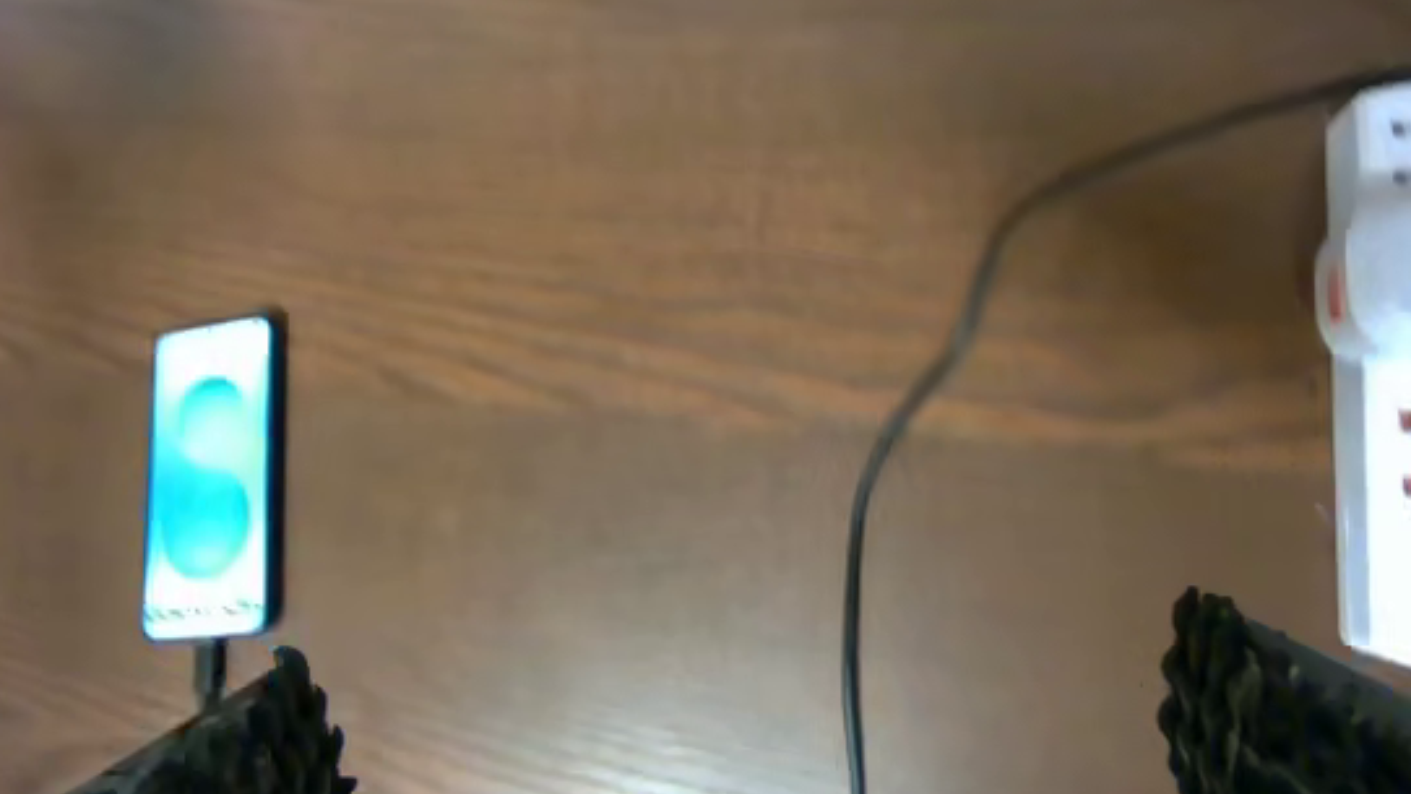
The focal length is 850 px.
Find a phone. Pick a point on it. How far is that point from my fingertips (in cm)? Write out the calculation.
Where the fingertips would meet: pixel (716, 712), depth: about 9.5 cm
Phone: pixel (214, 587), depth: about 40.2 cm
Ahead = object depth - fingertip depth = 40.2 - 9.5 = 30.7 cm
Right of the fingertips: about -24.1 cm
Down from the fingertips: about 5.4 cm
Straight-line distance = sqrt(ahead^2 + right^2 + down^2) = sqrt(30.7^2 + (-24.1)^2 + 5.4^2) = 39.4 cm
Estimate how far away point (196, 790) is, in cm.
7.2
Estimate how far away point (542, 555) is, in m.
0.374
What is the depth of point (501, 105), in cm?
42.3
